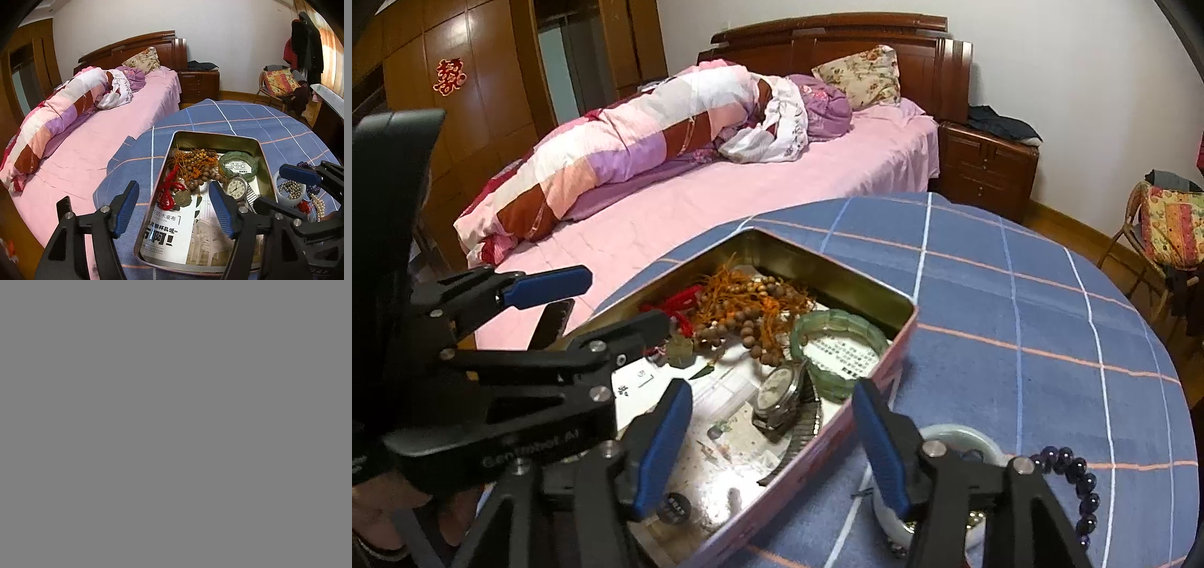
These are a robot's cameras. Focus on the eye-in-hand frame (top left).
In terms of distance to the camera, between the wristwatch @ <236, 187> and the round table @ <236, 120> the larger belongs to the round table.
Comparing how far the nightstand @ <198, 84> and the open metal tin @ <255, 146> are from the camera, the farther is the nightstand.
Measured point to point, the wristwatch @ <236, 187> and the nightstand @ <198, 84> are 164.5 cm apart.
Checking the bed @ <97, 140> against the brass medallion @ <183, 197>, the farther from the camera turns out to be the bed.
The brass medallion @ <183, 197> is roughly 2.3 cm across.
